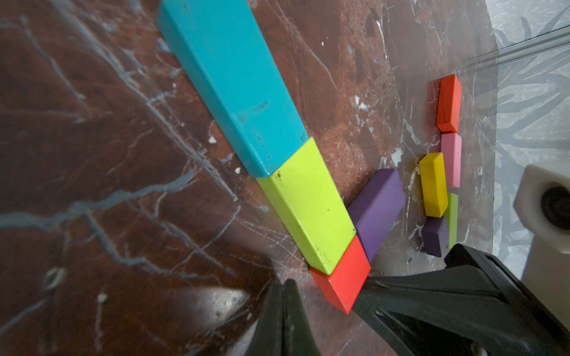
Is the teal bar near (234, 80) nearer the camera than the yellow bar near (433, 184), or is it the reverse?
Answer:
Closer: the teal bar
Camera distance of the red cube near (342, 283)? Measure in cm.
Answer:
I'd say 10.7 centimetres.
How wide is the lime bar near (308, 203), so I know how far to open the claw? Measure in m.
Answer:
0.032 metres, roughly.
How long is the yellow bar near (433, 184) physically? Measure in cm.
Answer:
6.4 centimetres, roughly.
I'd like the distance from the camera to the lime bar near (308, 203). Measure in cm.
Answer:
Its depth is about 9.1 centimetres.
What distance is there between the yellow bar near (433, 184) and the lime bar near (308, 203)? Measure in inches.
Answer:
Around 7.1 inches.
